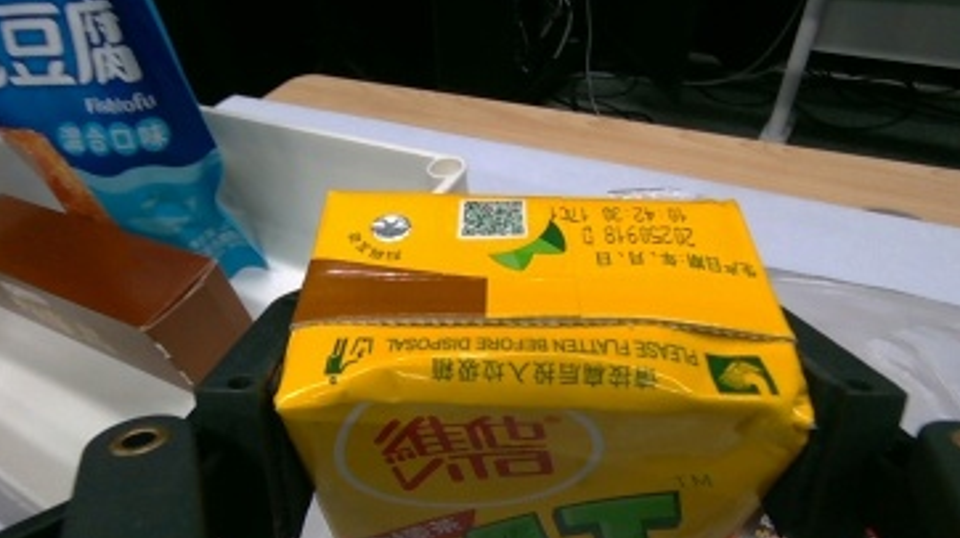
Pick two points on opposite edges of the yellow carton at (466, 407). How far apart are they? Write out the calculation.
True size ≈ 6.3 cm
Edge pixels: (276, 402), (812, 418)
Apparent size = √((812 - 276)² + (418 - 402)²) = 536 px
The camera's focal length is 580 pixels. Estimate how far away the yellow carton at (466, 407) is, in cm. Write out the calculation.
Depth = focal length · true size / apparent size = 580 · 6.3 / 536 = 6.8 cm
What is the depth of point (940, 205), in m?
0.36
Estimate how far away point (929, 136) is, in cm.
147.9
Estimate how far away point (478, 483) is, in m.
0.08
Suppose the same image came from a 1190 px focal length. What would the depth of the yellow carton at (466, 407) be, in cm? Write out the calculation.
Depth = focal length · true size / apparent size = 1190 · 6.3 / 536 = 14.0 cm
